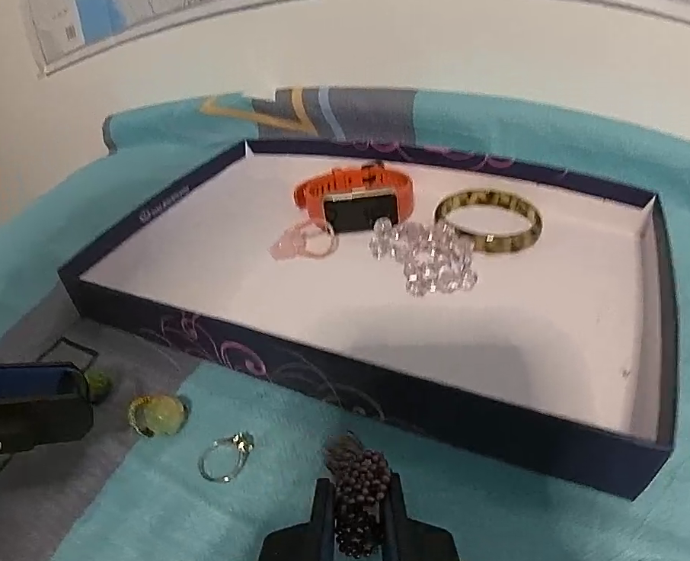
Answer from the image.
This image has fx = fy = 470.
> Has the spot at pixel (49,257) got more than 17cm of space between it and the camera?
Yes
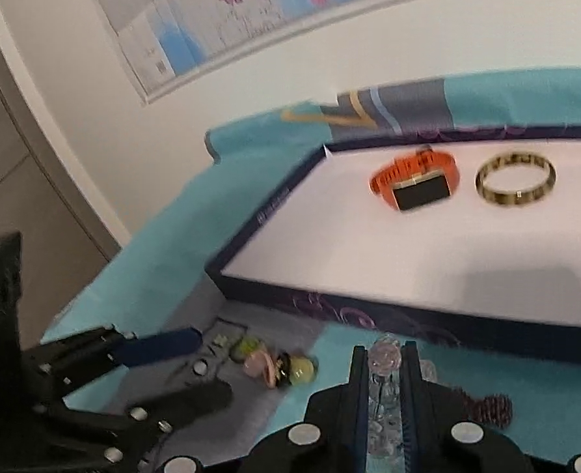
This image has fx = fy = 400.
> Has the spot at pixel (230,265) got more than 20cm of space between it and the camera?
Yes
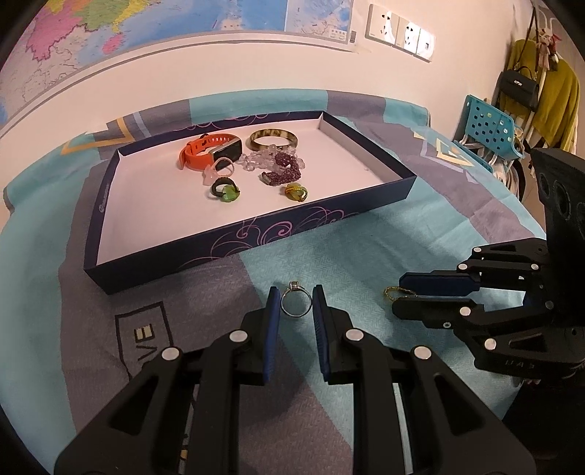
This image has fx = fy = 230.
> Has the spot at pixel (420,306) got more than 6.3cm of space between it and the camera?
Yes
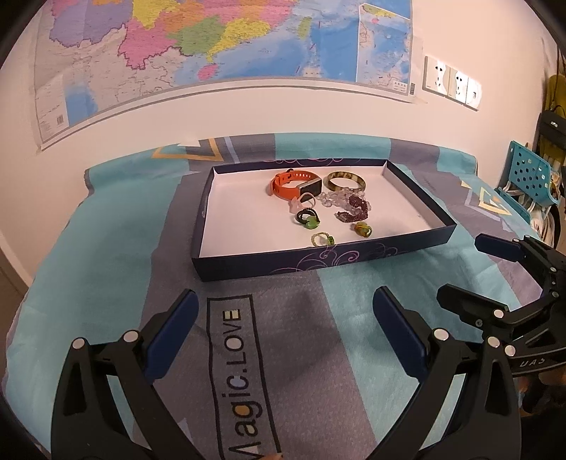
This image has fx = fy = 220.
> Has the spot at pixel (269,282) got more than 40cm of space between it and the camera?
No
